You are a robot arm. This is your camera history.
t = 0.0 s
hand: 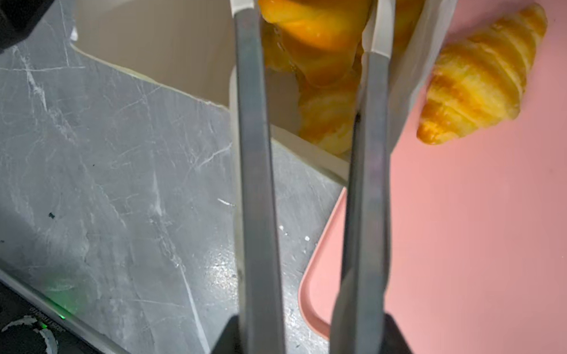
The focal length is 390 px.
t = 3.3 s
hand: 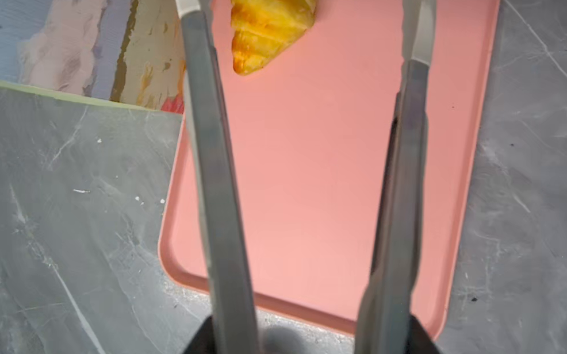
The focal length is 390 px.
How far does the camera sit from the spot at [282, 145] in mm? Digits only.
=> 369
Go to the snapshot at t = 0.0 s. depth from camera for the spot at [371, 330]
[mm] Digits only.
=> 75
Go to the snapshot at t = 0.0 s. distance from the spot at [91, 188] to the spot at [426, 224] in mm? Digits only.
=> 350
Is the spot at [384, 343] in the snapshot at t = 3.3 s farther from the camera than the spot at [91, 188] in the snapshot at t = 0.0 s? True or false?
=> false
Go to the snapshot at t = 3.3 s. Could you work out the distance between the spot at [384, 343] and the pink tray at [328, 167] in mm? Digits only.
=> 287
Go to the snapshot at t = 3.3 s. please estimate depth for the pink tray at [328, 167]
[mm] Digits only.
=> 361
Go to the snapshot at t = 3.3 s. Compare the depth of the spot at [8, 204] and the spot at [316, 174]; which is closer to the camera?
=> spot at [316, 174]
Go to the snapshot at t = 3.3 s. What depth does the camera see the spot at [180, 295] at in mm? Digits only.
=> 405
